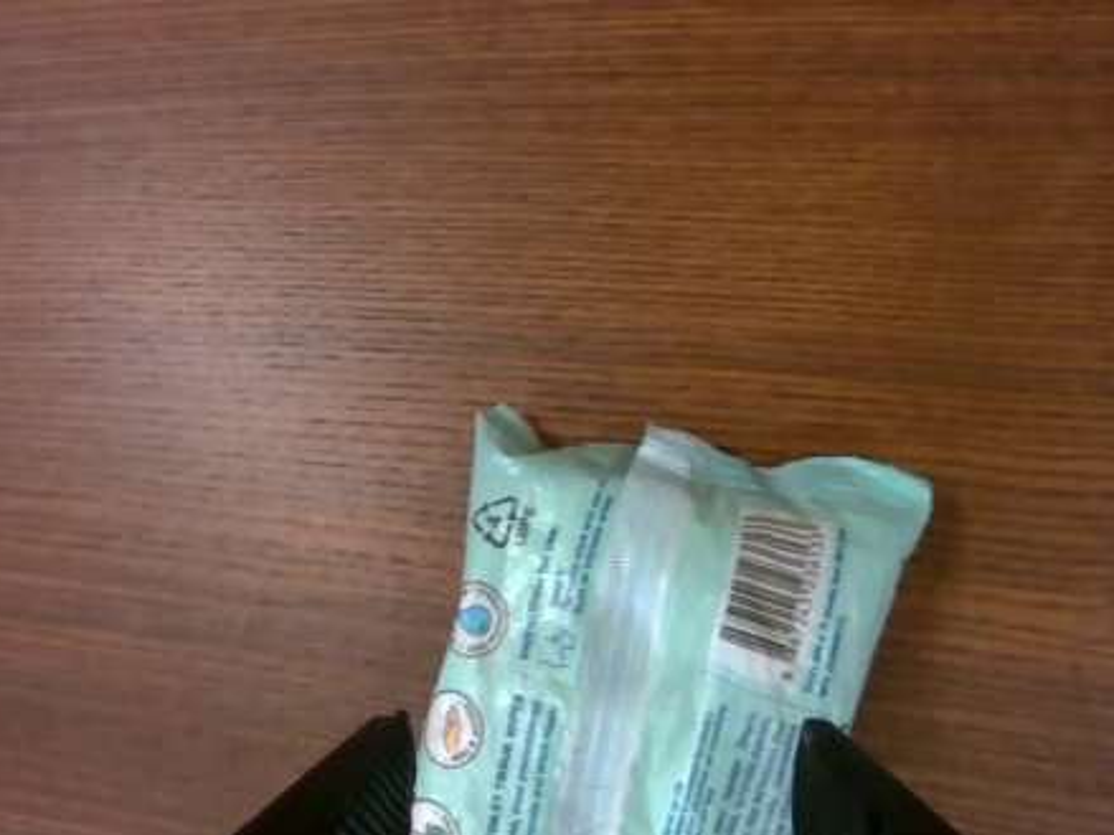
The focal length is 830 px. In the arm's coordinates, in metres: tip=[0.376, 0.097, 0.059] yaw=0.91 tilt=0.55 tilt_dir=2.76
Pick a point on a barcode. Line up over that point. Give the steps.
Barcode: at (775, 567)
Going straight down, the gripper lands at: (640, 694)
Gap right in the picture ~ 0.022 m
Gap up in the picture ~ 0.021 m
Picture right, in the arm's axes = (cos(yaw), sin(yaw)) = (cos(0.91), sin(0.91)) = (0.614, 0.790)
Picture up, in the arm's axes = (-sin(yaw), cos(yaw)) = (-0.790, 0.614)
Move = gap right * picture right + gap up * picture up = 0.022 * (0.614, 0.790) + 0.021 * (-0.790, 0.614) = (-0.003, 0.030) m
Target = tip + move = (0.376, 0.097) + (-0.003, 0.030) = (0.373, 0.127) m
Length of the move = sqrt((-0.003)**2 + 0.030**2) = 0.030 m
Lined up before moving (within 0.02 m)? 0.030 >= 0.02, so no
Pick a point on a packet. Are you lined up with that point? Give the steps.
Packet: at (673, 605)
Going straight down, the gripper lands at: (640, 694)
Gap right in the picture ~ 0.005 m
Gap up in the picture ~ 0.014 m
Picture right, in the arm's axes = (cos(yaw), sin(yaw)) = (cos(0.91), sin(0.91)) = (0.614, 0.790)
Picture up, in the arm's axes = (-sin(yaw), cos(yaw)) = (-0.790, 0.614)
Move = gap right * picture right + gap up * picture up = 0.005 * (0.614, 0.790) + 0.014 * (-0.790, 0.614) = (-0.008, 0.013) m
Target = tip + move = (0.376, 0.097) + (-0.008, 0.013) = (0.368, 0.110) m
Length of the move = sqrt((-0.008)**2 + 0.013**2) = 0.015 m
Lined up (within 0.02 m)? 0.015 < 0.02, so yes
